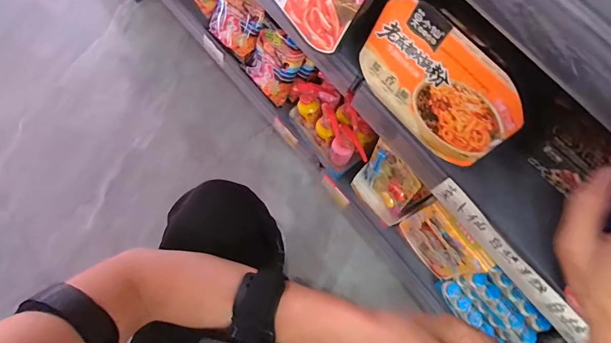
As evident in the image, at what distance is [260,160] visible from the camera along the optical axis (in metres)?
0.835

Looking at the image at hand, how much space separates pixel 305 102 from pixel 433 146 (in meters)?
0.279

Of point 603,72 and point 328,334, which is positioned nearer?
point 603,72

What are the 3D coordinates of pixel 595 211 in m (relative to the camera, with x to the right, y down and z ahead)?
(0.181, 0.025, 0.217)

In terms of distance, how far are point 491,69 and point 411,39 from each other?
0.093 m

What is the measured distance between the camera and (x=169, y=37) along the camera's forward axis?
92.5 centimetres

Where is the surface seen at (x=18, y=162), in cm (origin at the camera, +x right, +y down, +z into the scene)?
(-64.7, -2.0, 80.4)

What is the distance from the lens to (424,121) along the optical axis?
425mm

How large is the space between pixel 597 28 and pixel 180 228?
37.2 centimetres

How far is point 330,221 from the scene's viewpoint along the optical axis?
30.71 inches

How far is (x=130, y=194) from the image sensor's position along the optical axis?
0.793m

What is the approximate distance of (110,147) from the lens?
34.59 inches

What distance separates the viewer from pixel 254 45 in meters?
0.732

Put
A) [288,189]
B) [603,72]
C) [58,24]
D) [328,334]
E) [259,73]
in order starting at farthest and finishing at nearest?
1. [58,24]
2. [288,189]
3. [259,73]
4. [328,334]
5. [603,72]

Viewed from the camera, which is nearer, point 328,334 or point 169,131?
point 328,334

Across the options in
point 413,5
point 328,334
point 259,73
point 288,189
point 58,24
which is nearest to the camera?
point 328,334

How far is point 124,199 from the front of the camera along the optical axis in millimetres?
786

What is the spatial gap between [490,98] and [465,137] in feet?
0.176

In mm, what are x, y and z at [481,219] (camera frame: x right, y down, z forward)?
(216, 59, 427)

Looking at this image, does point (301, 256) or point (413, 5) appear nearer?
point (413, 5)

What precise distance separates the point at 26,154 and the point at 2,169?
65 mm

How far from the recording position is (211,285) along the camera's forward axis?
1.000 ft

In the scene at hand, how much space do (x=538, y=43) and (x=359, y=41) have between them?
0.243m
